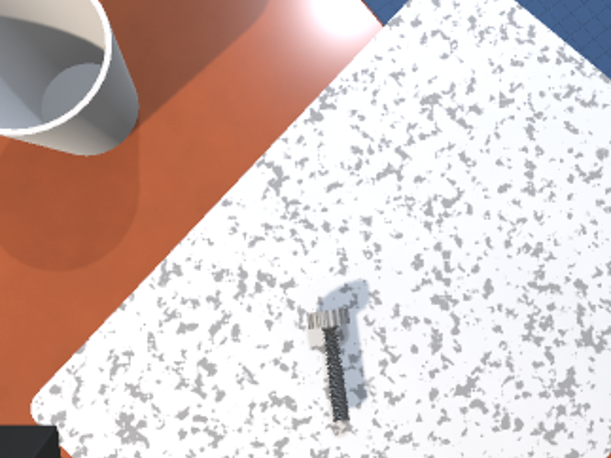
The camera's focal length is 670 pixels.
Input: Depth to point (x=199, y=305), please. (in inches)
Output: Approximately 16.0 inches.
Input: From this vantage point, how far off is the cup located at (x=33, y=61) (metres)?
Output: Approximately 0.400 metres.
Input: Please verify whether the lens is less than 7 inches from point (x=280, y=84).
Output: No.
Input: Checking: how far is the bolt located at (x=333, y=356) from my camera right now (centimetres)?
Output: Approximately 38.4 centimetres.
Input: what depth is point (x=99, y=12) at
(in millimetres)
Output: Approximately 331 millimetres.
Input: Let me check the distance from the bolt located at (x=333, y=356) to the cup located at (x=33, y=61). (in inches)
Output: Approximately 9.6 inches.
